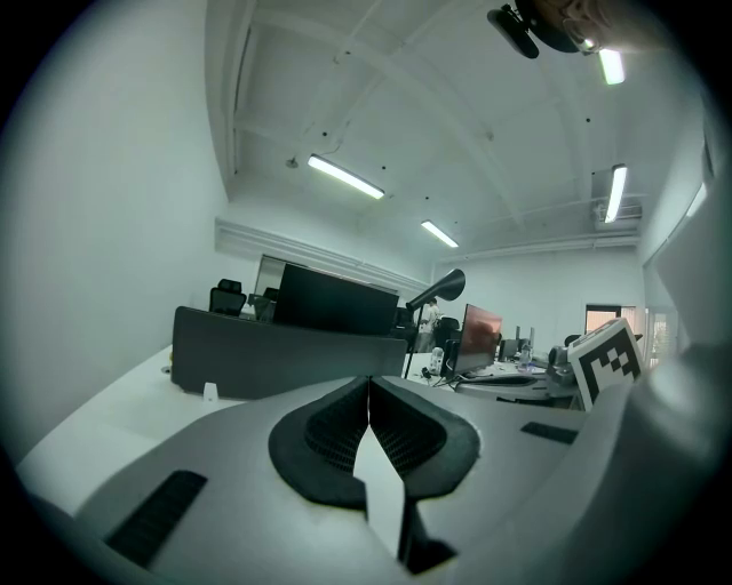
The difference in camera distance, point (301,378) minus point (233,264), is -2.21 m.
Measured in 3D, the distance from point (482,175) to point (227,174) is 4.26 m.
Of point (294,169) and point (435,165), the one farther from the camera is point (294,169).
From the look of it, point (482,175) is 2.20 m from the camera.
